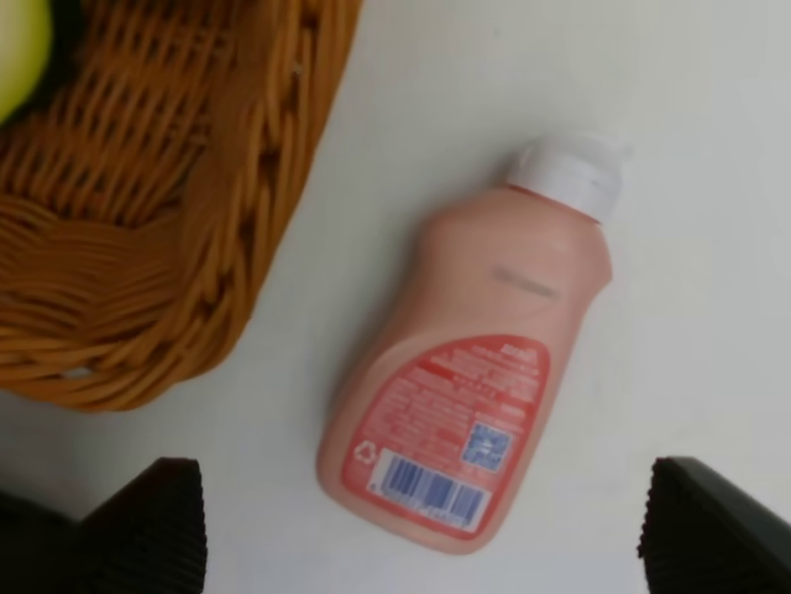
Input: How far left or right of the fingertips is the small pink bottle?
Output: Right 0.6 inches.
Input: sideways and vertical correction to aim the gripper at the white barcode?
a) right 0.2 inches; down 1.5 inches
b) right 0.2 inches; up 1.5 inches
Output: a
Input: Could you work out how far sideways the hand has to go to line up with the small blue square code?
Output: Right 0.7 inches.
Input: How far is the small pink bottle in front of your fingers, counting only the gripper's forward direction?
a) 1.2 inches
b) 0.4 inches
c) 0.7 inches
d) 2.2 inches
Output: d
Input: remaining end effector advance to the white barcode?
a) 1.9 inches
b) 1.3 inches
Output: a
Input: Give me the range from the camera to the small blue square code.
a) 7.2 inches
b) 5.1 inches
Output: a
